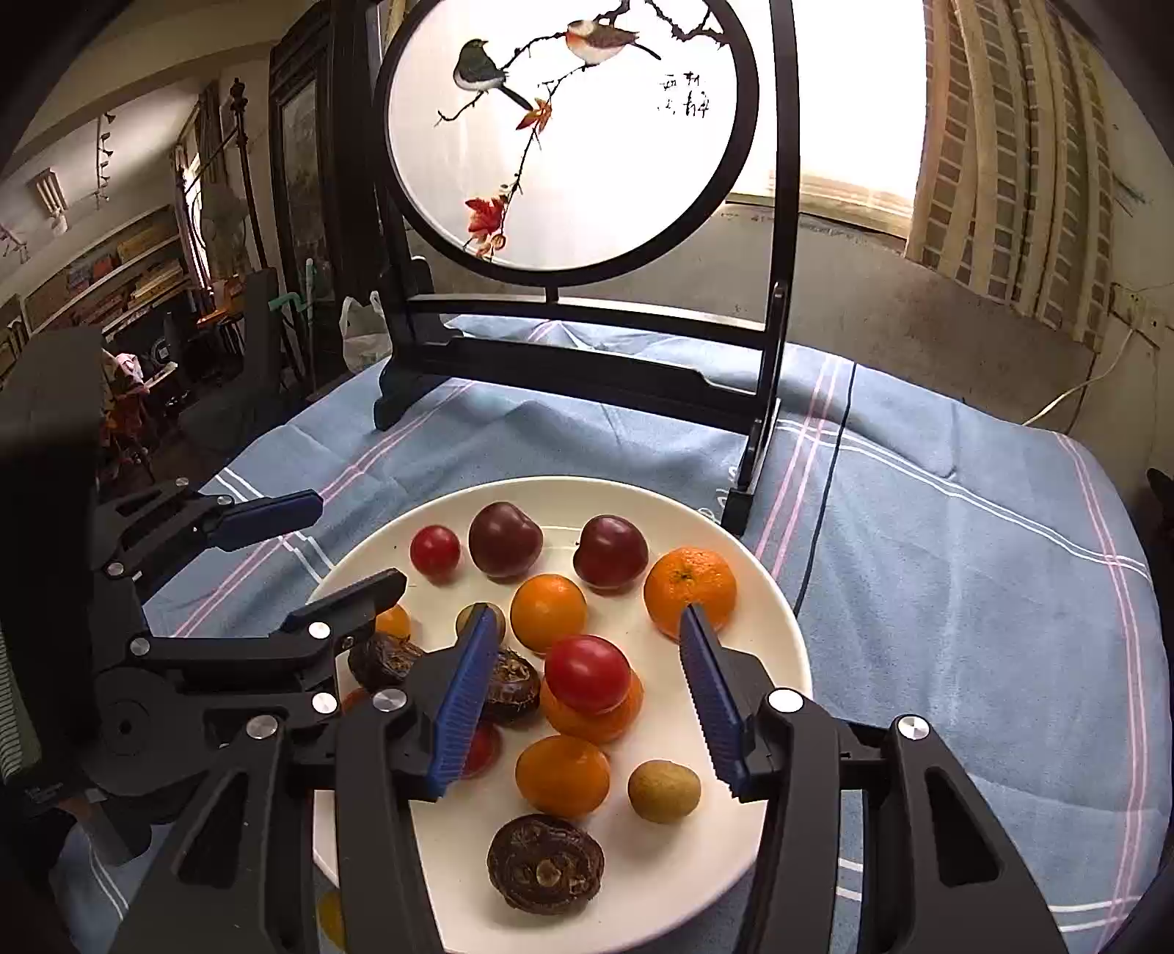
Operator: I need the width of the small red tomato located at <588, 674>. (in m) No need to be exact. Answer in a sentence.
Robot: The real width of the small red tomato located at <588, 674> is roughly 0.03 metres.
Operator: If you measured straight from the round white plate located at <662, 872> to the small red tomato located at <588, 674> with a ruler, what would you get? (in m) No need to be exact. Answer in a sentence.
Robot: A string stretched from the round white plate located at <662, 872> to the small red tomato located at <588, 674> would measure 0.09 metres.
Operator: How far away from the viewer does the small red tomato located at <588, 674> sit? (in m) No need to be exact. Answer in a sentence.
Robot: The small red tomato located at <588, 674> has a depth from the camera of 0.15 metres.
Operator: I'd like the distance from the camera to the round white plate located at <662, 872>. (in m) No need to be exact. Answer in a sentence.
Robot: Relative to the camera, the round white plate located at <662, 872> sits at a depth of 0.13 metres.
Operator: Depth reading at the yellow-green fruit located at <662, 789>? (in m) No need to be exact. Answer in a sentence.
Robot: The distance between the lens and the yellow-green fruit located at <662, 789> is 0.14 metres.
